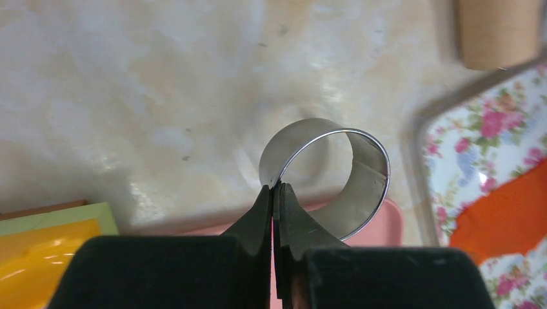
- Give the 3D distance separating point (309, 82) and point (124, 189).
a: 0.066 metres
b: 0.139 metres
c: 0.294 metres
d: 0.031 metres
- b: 0.139 metres
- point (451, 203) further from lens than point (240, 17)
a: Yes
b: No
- a: Yes
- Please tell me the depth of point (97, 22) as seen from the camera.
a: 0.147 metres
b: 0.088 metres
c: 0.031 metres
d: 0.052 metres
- a: 0.147 metres
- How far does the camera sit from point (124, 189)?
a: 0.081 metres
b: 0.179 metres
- b: 0.179 metres
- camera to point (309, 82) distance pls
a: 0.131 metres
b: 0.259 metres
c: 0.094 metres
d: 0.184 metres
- d: 0.184 metres
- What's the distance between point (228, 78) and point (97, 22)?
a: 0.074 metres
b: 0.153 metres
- a: 0.074 metres
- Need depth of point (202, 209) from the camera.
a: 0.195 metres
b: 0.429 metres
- a: 0.195 metres
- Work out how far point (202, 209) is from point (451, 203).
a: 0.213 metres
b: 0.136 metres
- a: 0.213 metres
